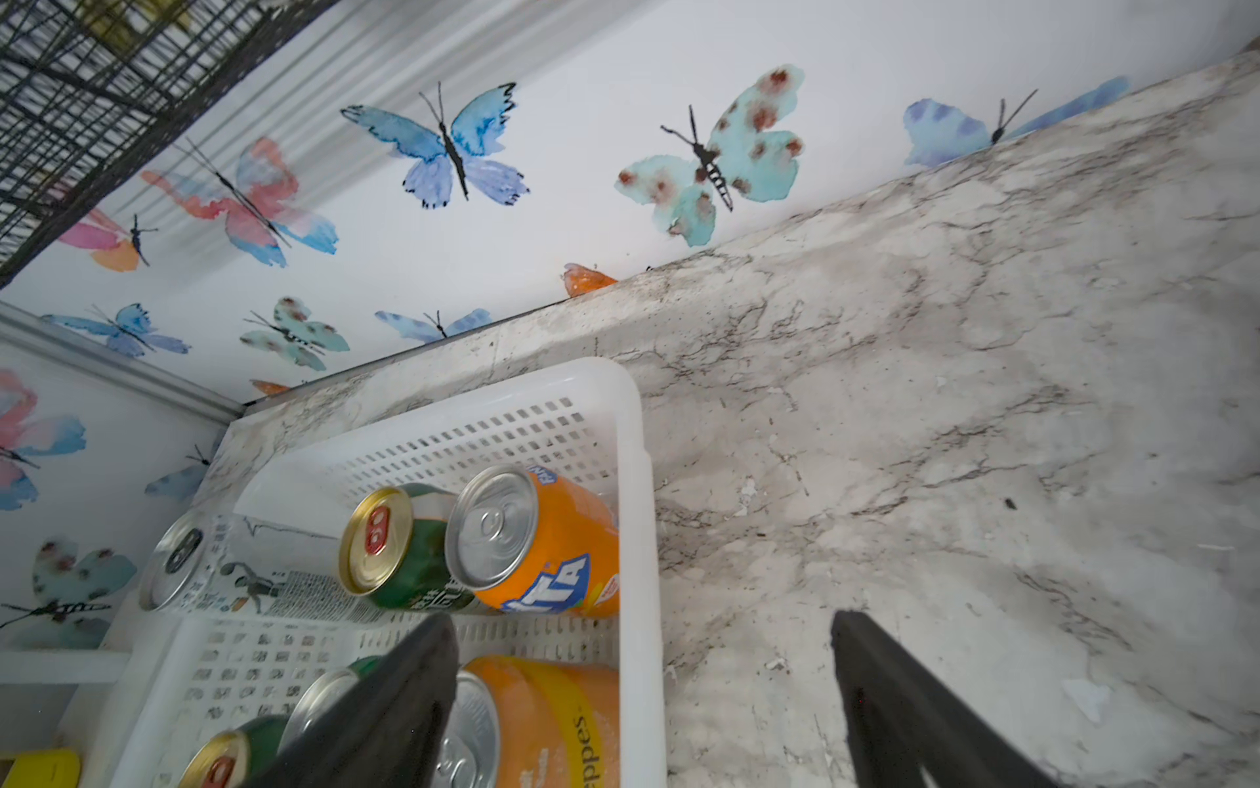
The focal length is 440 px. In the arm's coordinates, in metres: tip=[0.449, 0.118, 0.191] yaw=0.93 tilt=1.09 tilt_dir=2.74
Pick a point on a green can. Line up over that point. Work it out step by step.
Green can: at (391, 559)
Spot straight below the gripper: (776, 677)
Error right in the image ≈ -0.164 m
Error up in the image ≈ 0.045 m
Image right, in the arm's axes = (cos(yaw), sin(yaw)) = (cos(0.93), sin(0.93)) = (0.598, 0.802)
Image up, in the arm's axes = (-sin(yaw), cos(yaw)) = (-0.802, 0.598)
Move = error right × image right + error up × image up = -0.164 × (0.598, 0.802) + 0.045 × (-0.802, 0.598) = (-0.134, -0.105) m
New position = tip + move = (0.449, 0.118) + (-0.134, -0.105) = (0.315, 0.013) m
Distance to move = √((-0.134)² + (-0.105)²) = 0.170 m
Lined up before moving (within 0.02 m)? 0.170 ≥ 0.02, so no
